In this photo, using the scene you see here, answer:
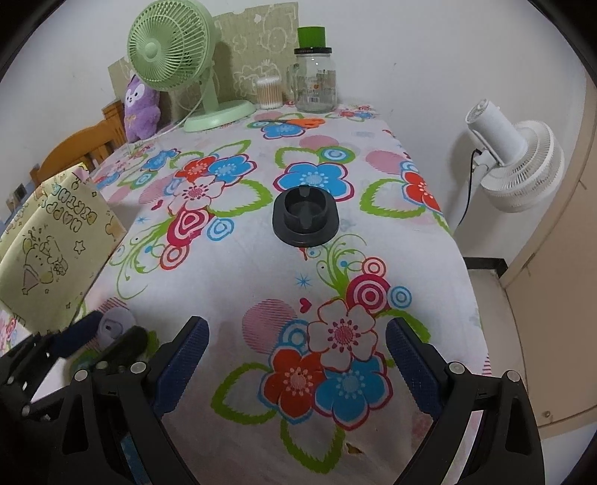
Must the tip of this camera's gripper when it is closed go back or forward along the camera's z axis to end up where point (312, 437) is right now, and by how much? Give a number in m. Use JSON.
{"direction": "back", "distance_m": 0.039}

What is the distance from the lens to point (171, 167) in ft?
0.963

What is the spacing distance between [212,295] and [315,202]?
11.1 cm

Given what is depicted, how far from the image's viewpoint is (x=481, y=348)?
0.348 ft

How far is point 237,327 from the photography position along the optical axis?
0.442 ft

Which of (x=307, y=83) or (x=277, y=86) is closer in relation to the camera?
(x=307, y=83)

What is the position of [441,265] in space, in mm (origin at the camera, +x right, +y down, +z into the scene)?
(110, 8, 150)

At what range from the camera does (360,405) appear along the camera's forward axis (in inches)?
3.92

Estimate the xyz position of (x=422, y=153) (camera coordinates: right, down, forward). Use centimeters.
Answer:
(37.4, -30.4, 55.9)

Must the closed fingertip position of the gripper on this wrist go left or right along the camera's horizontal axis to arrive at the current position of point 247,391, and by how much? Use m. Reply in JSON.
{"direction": "left", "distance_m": 0.028}

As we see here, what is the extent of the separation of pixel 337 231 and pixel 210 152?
0.250 meters

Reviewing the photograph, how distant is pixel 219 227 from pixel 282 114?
1.108 ft

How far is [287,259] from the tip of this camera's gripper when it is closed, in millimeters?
51

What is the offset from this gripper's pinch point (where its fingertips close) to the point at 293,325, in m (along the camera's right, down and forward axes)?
(-0.003, 0.005, 0.004)

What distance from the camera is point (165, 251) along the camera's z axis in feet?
0.595

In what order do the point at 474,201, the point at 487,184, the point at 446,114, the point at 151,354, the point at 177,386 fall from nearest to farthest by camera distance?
the point at 177,386, the point at 151,354, the point at 487,184, the point at 446,114, the point at 474,201

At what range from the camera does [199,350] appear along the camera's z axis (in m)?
0.101

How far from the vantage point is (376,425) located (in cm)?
9.1

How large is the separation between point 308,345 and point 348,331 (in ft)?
0.081

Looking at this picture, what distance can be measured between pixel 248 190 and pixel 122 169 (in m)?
0.347

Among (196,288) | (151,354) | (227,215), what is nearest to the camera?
(151,354)

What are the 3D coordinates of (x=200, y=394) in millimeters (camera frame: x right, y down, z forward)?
(-56, 80, 107)

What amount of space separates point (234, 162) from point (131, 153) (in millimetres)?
355

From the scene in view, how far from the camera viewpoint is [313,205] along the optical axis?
7.47 inches

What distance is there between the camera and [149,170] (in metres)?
0.306

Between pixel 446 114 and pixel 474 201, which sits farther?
pixel 474 201

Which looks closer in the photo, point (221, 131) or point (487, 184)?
point (221, 131)
